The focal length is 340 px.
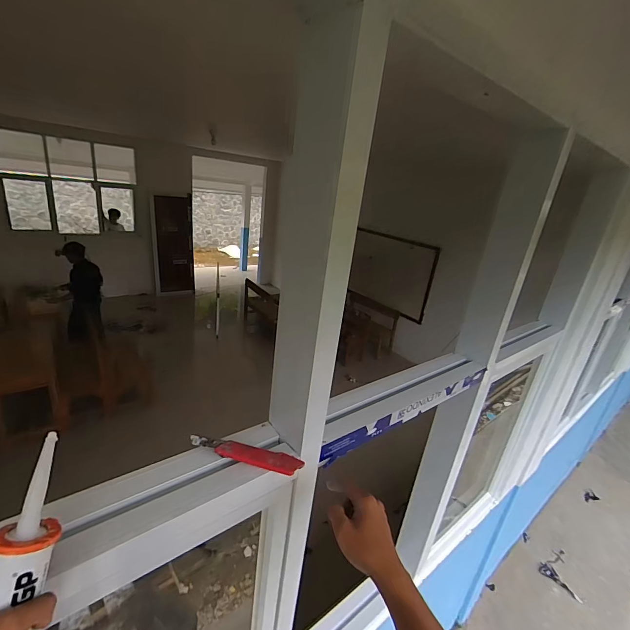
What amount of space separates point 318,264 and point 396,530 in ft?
3.890

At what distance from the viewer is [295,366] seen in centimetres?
52.7

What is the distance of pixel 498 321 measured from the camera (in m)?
0.876

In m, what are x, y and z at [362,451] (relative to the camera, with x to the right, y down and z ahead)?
(0.184, 0.534, 1.335)

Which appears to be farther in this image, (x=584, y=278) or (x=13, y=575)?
(x=584, y=278)

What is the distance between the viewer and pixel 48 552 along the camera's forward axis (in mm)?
326

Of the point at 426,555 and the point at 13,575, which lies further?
the point at 426,555

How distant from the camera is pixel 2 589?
0.299m

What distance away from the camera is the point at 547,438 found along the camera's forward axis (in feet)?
5.243

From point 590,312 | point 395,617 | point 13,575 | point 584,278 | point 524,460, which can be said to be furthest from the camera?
point 524,460

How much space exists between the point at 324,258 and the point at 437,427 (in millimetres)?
848

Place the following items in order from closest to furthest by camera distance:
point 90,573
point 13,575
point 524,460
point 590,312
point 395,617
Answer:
point 13,575 → point 395,617 → point 90,573 → point 590,312 → point 524,460

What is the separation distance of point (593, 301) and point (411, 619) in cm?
132.8

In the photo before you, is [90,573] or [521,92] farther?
[521,92]

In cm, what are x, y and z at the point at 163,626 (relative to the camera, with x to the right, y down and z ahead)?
(-48.2, 99.4, 108.6)

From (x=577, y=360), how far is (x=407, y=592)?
4.786ft

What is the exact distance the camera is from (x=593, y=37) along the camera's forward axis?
0.813m

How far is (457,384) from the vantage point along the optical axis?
833 mm

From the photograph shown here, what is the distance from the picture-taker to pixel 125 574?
476 mm

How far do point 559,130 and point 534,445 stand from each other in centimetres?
136.7

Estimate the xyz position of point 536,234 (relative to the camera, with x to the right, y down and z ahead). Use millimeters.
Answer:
(510, -186, 786)

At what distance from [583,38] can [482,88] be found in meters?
0.253

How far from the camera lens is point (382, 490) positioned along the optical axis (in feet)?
4.188
